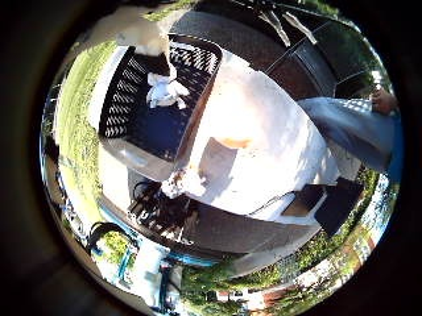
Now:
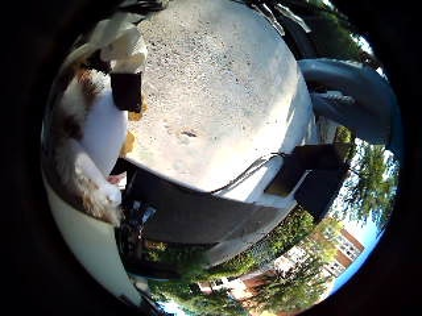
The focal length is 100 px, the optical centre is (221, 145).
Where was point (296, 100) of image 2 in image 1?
[305, 151]
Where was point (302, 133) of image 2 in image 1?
[314, 172]
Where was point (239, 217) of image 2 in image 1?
[270, 231]
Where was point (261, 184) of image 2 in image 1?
[278, 210]
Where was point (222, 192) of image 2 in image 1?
[251, 215]
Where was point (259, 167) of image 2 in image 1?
[276, 200]
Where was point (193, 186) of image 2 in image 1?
[235, 212]
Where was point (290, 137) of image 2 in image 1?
[300, 179]
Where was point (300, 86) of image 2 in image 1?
[309, 138]
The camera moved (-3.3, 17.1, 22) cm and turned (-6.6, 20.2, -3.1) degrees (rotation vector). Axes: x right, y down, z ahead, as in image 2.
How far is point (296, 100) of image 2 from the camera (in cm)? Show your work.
Match in image 1: (305, 151)
Lens distortion: too large to triangulate
Estimated depth ≈ 29.9 cm
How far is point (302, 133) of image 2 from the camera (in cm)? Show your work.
Match in image 1: (314, 172)
Lens distortion: too large to triangulate
Estimated depth ≈ 38.7 cm
